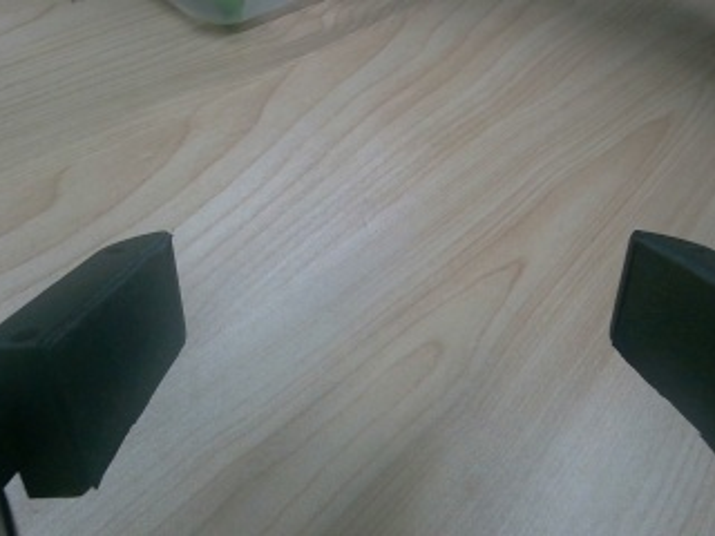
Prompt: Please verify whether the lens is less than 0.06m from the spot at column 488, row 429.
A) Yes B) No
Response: B

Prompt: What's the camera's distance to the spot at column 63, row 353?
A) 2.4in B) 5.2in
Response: A

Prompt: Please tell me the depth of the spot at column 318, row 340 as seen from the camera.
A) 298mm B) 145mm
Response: B

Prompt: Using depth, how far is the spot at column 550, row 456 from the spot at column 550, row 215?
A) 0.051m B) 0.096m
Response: B

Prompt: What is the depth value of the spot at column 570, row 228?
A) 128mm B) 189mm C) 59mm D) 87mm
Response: B

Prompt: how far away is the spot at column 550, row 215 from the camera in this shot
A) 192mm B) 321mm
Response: A

